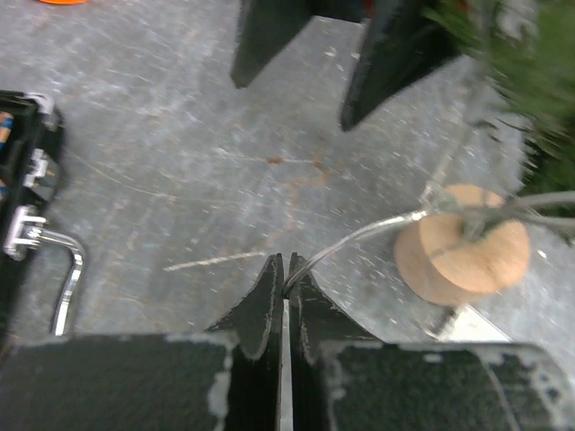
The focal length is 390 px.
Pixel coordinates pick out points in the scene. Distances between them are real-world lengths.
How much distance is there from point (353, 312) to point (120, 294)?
159mm

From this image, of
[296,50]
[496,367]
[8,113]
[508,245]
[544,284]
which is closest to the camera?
[496,367]

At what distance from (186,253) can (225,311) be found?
0.049m

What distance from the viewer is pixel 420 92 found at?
353 mm

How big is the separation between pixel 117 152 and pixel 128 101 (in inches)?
1.90

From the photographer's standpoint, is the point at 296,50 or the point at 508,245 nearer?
the point at 508,245

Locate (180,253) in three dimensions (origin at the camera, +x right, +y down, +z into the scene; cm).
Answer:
(-7.6, 2.7, 27.6)

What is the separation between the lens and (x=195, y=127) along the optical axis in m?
0.317

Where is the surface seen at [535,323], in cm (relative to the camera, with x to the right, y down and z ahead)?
(18.0, 7.9, 27.8)

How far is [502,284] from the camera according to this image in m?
0.238

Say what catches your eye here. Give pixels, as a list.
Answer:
- thin silvery wire [356,235]

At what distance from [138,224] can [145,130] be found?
80mm

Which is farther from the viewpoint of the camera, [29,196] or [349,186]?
[349,186]

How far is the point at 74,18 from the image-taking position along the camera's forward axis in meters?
0.350

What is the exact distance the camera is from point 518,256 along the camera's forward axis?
24.5cm

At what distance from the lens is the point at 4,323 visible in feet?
0.775

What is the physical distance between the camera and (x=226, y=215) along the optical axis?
0.290 metres

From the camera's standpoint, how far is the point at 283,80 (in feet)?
1.127
